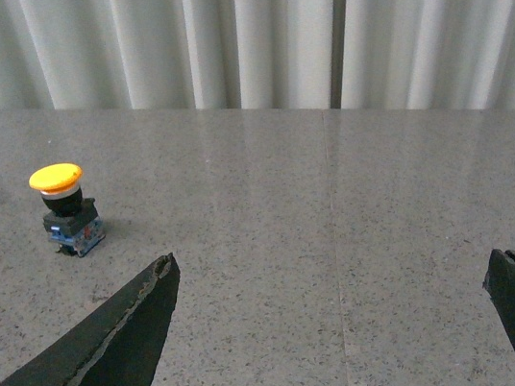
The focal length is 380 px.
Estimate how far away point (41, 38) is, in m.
0.635
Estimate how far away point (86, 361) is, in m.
0.063
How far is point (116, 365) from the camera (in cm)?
7.1
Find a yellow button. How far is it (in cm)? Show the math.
Location: (56, 178)
Edges: (30, 178), (79, 178)
Span in pixels = 79 − 30 = 49 px
Actual span ≈ 3.9 cm
Distance = focal length × actual span ÷ span in pixels = 380 × 3.9 ÷ 49 = 30.2 cm
